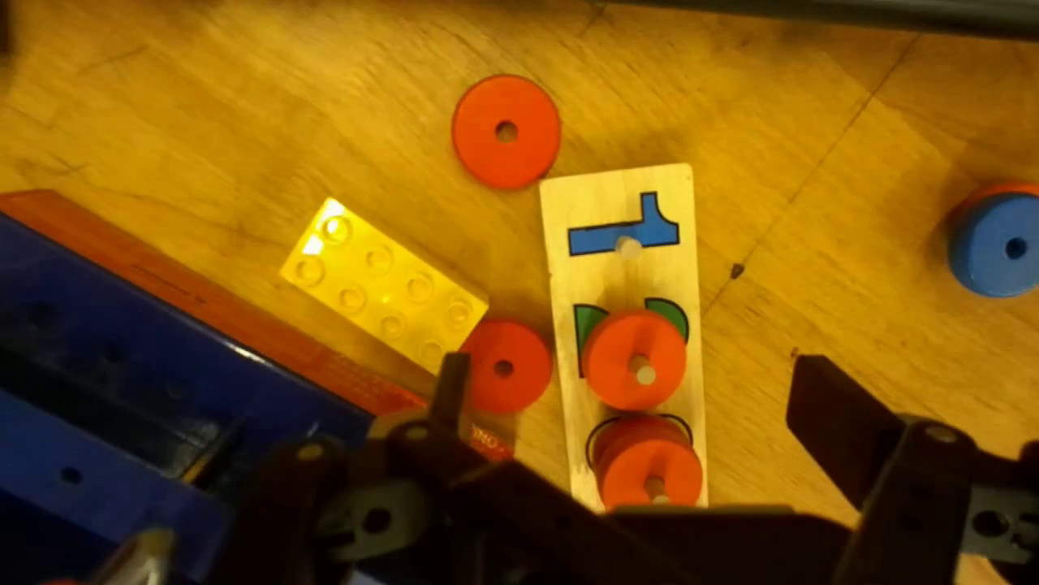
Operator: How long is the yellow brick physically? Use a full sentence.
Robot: At full length, the yellow brick measures close to 6.2 cm.
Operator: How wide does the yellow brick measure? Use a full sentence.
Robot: Edge to edge, the yellow brick spans 3.1 cm.
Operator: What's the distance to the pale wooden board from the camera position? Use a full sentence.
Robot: The distance between the camera and the pale wooden board comes out to 19.9 cm.
